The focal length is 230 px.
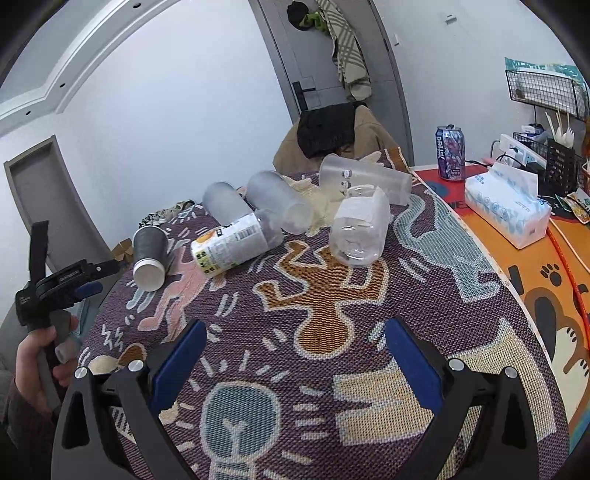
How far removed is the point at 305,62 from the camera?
1.186 metres

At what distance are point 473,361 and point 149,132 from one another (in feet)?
7.381

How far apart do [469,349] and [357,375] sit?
0.103 metres

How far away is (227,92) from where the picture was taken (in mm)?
1330

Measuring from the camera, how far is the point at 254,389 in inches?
6.96

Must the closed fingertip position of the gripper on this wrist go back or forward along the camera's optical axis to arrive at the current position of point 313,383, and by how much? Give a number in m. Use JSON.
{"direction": "forward", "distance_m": 0.038}

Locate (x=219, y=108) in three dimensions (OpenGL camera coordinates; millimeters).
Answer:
(-572, 1096, -1407)

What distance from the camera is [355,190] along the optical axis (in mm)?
287

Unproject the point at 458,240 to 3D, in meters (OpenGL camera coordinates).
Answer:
(0.212, 0.015, -0.238)

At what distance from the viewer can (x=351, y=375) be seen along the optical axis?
162 mm

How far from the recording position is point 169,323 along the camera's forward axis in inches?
10.80

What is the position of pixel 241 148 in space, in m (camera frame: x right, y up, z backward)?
(-0.416, 0.814, -1.604)

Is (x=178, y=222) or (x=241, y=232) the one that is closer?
(x=241, y=232)

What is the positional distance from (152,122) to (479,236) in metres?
2.175

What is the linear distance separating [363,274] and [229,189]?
0.333 meters

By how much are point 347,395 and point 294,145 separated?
1.026 m

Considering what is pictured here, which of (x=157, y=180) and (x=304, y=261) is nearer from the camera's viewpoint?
(x=304, y=261)

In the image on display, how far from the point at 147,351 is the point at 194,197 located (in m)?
1.863

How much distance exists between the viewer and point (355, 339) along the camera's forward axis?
0.192m

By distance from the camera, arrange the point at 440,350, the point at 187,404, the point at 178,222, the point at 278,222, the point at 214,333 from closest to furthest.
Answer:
the point at 440,350 < the point at 187,404 < the point at 214,333 < the point at 278,222 < the point at 178,222

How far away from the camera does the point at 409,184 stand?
1.065ft

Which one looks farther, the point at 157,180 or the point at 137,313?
the point at 157,180

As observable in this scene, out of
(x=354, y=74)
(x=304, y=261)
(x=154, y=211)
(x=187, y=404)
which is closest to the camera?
(x=187, y=404)

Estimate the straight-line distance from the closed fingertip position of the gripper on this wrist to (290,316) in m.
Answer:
0.109

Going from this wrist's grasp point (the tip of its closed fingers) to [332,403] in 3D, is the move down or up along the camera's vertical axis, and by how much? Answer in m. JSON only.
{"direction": "down", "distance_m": 0.082}

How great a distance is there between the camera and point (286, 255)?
0.324 meters

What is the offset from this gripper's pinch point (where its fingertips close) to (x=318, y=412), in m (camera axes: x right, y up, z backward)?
(0.017, -0.090, -0.017)
